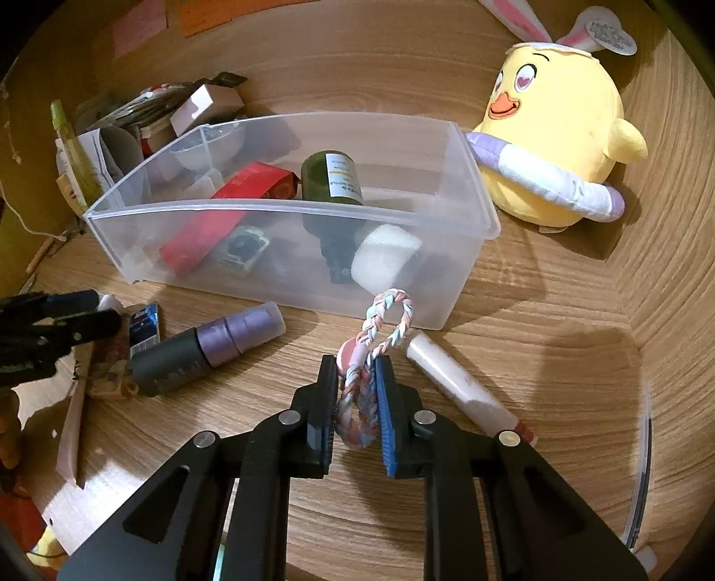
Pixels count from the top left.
How far does point column 539, row 133 lie from the point of view of this shot? I need it in meters. Answer in a sentence. The depth is 0.13 m.
In the actual world, point column 460, row 431 is how far from point column 542, row 255? I need it in meters. Tell me briefly. About 0.19 m apart.
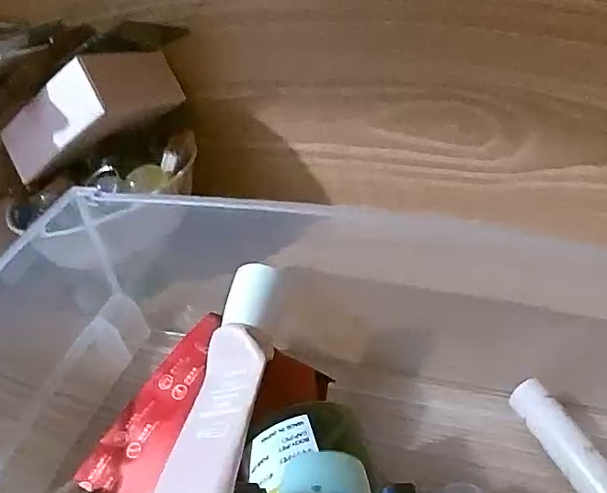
How far does point column 298, row 468 lie from the point of view of this shot? I need it in meters. Answer in a sentence. The depth is 0.12 m.
In the actual world, point column 274, row 235 is how far from point column 305, row 343? I need it in meters. Tell me briefly. About 0.05 m apart.
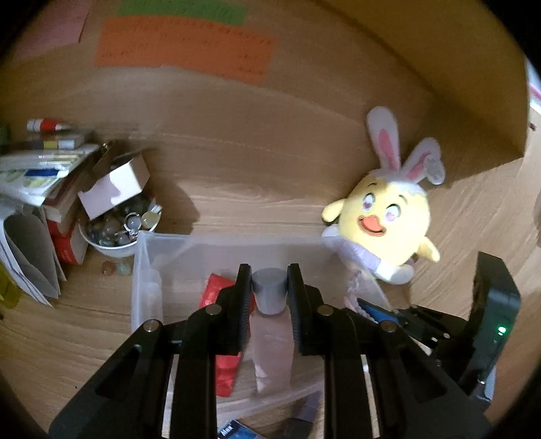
How far does point column 178, row 216 lie from the point of view of this shot? I need it in meters. Answer in a sentence. The depth is 0.29 m.
In the actual world, point column 314, row 62 is how far from point column 275, row 178? I need it in meters. Tell me briefly. About 0.18 m apart.
